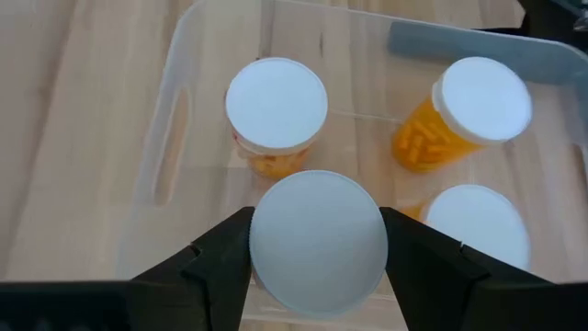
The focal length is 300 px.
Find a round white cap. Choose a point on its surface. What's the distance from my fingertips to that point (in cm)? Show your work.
Where the fingertips would meet: at (322, 219), depth: about 10.9 cm
Round white cap: at (470, 212), depth: about 12.7 cm
Forward = object depth - fingertip depth = 12.7 - 10.9 = 1.8 cm
Right of the fingertips: about 6.5 cm
Down from the fingertips: about 0.1 cm
Total distance = sqrt(forward^2 + right^2 + down^2) = sqrt(1.8^2 + 6.5^2 + 0.1^2) = 6.7 cm
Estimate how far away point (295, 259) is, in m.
0.092
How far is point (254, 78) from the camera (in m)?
0.137
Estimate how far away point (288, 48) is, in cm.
22.6
